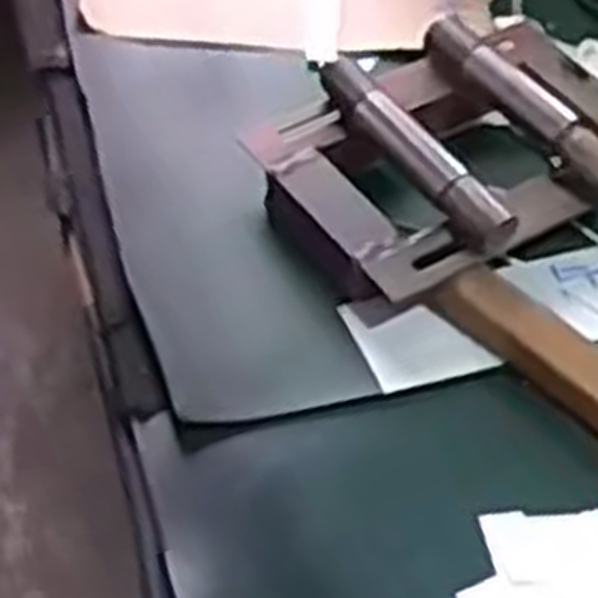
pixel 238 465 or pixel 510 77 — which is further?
pixel 510 77

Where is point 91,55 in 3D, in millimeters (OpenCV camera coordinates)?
(-120, -141, 770)

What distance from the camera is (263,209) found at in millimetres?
681

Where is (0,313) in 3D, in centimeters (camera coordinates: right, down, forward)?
(-41.3, 2.0, 184.7)

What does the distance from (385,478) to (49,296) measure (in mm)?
1347

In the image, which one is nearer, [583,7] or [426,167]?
[426,167]

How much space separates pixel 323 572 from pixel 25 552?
0.92 m

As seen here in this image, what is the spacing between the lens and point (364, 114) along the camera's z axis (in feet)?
2.17

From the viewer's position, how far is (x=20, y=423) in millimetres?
1499

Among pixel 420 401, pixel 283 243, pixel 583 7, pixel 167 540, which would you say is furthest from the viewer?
pixel 583 7

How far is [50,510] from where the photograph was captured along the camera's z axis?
4.631ft

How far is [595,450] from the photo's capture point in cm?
59.0

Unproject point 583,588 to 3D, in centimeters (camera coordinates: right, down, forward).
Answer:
(11.8, 12.0, 54.1)

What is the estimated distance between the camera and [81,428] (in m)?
1.48

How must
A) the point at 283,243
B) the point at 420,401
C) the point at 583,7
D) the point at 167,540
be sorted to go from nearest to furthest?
the point at 167,540 < the point at 420,401 < the point at 283,243 < the point at 583,7

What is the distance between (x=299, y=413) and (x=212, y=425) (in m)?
0.04

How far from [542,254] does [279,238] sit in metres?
0.13

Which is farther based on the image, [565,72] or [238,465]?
[565,72]

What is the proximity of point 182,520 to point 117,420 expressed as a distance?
5.9 centimetres

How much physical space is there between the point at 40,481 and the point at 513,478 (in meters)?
0.94

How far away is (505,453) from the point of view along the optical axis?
58.6 cm

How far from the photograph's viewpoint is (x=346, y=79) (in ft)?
2.22

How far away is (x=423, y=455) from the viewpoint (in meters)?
0.58
